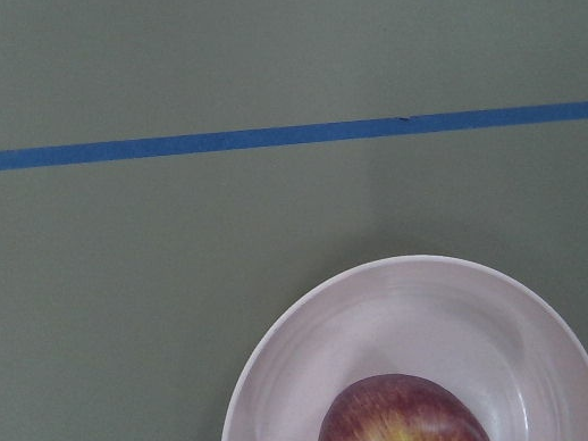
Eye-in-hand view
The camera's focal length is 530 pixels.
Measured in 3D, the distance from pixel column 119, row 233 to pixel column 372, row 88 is 16.1 centimetres.
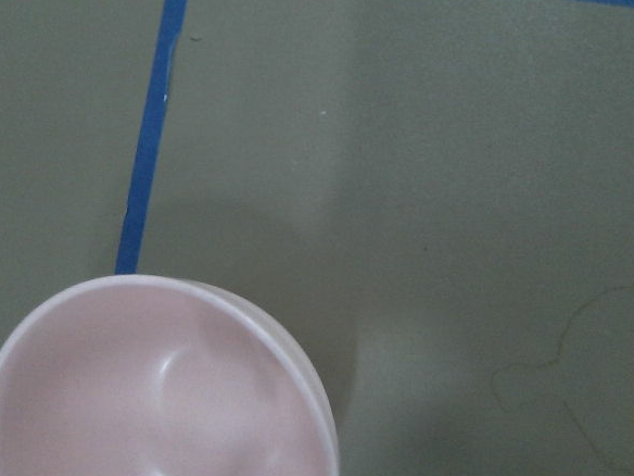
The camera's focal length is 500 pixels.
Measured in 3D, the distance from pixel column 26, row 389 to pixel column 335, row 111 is 14.8 centimetres.
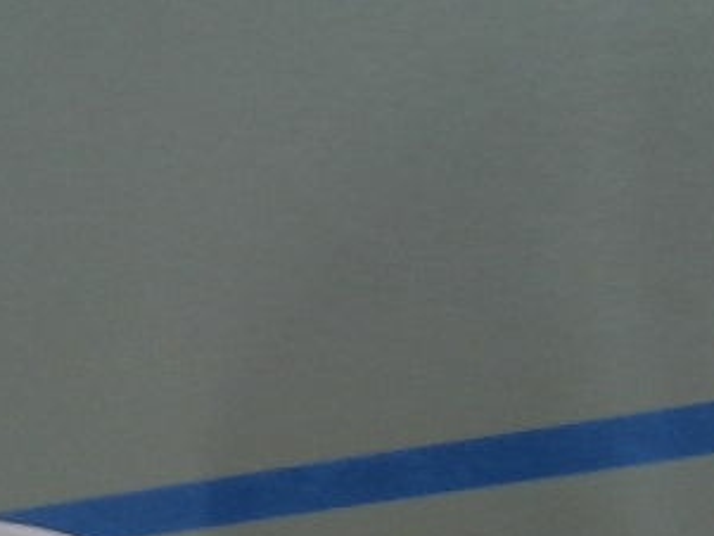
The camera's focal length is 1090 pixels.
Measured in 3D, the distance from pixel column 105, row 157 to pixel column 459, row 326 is 8.3 centimetres.
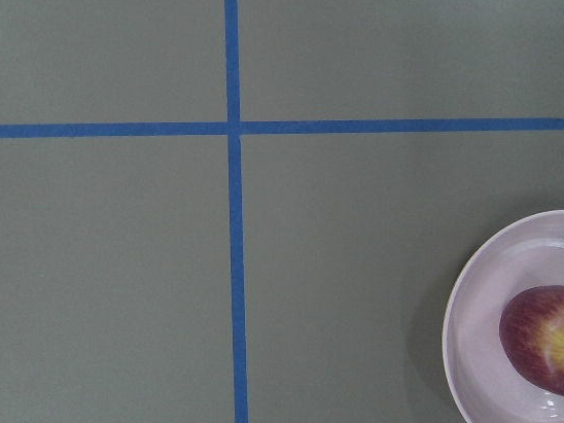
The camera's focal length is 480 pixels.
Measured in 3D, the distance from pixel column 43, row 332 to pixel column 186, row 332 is 10.8 centimetres.
